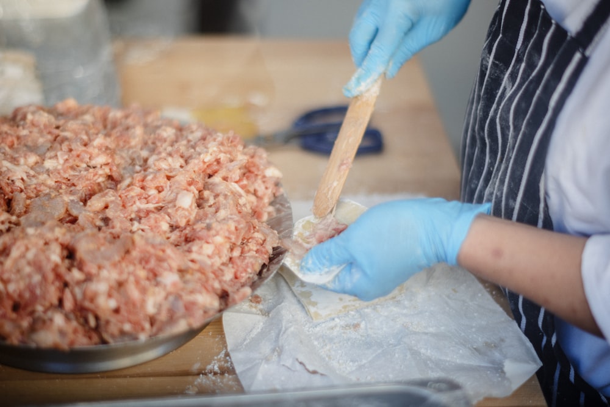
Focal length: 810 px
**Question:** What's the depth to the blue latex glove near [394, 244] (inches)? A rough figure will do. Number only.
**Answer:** 29

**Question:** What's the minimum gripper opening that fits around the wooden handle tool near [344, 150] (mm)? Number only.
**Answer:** 23

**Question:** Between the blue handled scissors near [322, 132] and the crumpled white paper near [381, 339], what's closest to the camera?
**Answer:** crumpled white paper

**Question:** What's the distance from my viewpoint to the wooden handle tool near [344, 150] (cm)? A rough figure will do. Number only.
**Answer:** 81

